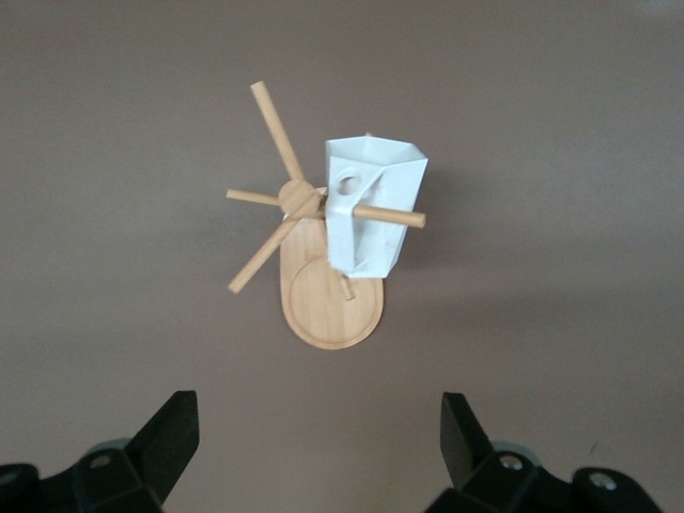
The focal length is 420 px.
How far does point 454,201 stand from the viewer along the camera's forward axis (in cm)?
55.2

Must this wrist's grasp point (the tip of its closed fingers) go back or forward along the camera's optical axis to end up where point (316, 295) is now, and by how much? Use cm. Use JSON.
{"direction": "forward", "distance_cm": 39.5}

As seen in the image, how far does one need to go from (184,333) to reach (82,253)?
0.591 feet

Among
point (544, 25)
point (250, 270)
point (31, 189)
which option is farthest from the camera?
point (31, 189)

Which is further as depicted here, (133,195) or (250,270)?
(133,195)

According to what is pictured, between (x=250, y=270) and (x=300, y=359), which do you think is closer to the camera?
(x=250, y=270)

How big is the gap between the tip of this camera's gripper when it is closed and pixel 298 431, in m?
0.463

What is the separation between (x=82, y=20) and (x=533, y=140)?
61.8 centimetres

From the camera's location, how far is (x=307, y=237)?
552 millimetres

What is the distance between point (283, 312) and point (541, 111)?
43.5 cm

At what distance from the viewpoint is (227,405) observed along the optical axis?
23.13 inches

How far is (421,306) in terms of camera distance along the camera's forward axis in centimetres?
56.6

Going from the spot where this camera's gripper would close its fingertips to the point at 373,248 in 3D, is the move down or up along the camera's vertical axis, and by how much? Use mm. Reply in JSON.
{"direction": "up", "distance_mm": 73}

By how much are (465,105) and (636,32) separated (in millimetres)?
233

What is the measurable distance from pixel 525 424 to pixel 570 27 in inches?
21.03

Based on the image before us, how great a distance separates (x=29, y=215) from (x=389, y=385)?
0.554 metres

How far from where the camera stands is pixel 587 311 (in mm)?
560

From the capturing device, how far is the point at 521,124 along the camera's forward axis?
541mm

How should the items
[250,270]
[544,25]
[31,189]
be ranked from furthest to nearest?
[31,189] > [544,25] > [250,270]

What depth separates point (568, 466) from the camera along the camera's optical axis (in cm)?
58.0

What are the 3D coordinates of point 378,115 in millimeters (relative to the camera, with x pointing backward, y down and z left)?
(-545, -191, -44)

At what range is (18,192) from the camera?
56.8 cm

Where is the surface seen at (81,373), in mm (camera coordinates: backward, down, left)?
(-589, 161, 378)

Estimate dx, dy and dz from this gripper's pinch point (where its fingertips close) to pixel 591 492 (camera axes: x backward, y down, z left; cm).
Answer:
(7.2, -1.0, -6.6)

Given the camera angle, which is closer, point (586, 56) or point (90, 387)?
point (586, 56)

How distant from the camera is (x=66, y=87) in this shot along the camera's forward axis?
1.817ft

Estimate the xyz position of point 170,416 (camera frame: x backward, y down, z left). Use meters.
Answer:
(-0.129, 0.049, 0.055)
